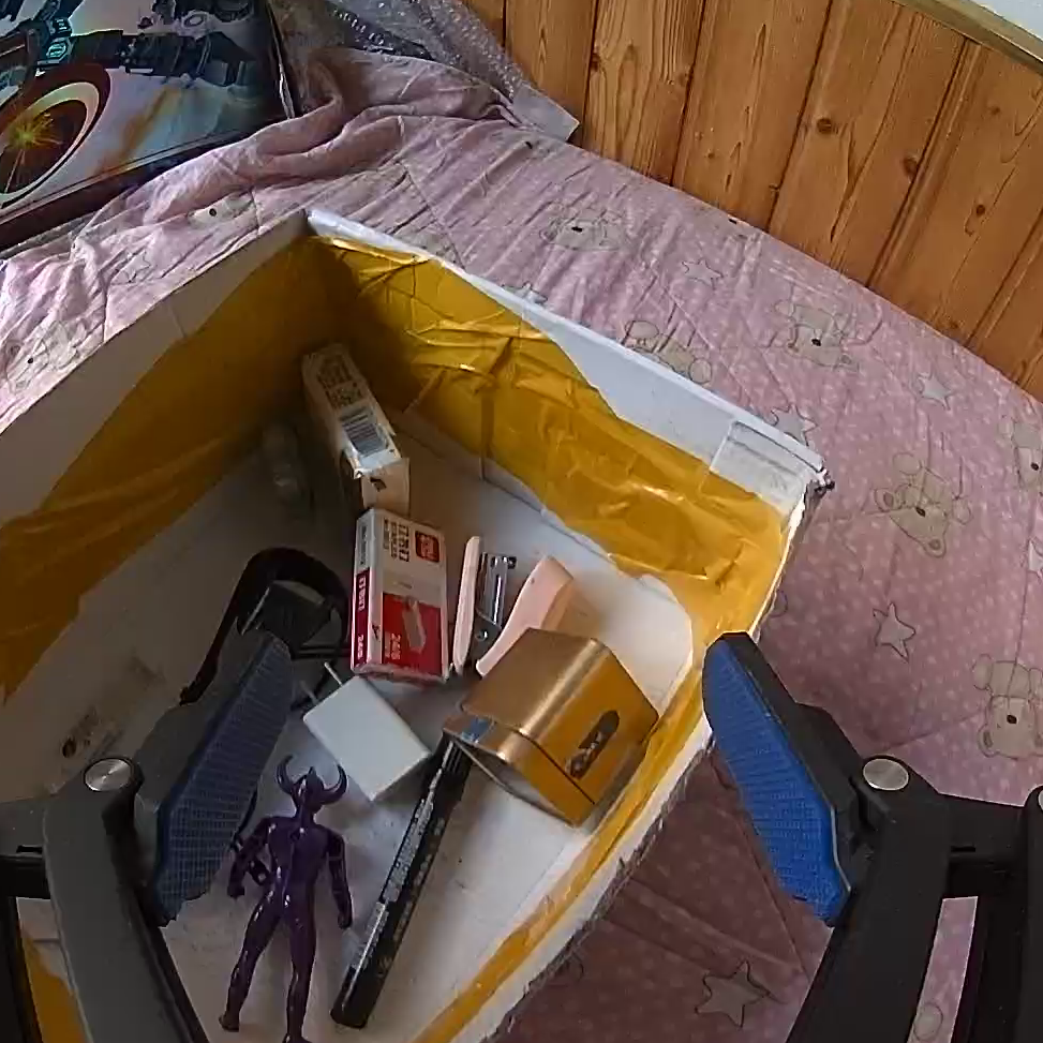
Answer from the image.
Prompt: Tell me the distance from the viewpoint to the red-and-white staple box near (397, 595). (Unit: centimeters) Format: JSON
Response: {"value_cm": 25.4}

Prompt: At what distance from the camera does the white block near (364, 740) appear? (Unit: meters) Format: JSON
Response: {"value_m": 0.227}

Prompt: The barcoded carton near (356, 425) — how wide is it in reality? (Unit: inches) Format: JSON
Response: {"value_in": 1.1}

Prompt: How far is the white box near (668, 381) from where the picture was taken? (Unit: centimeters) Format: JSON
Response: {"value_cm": 20.1}

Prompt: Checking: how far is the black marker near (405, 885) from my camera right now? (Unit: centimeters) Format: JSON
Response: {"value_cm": 20.3}

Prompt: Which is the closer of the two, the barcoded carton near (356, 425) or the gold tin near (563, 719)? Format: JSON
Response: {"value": "gold tin"}

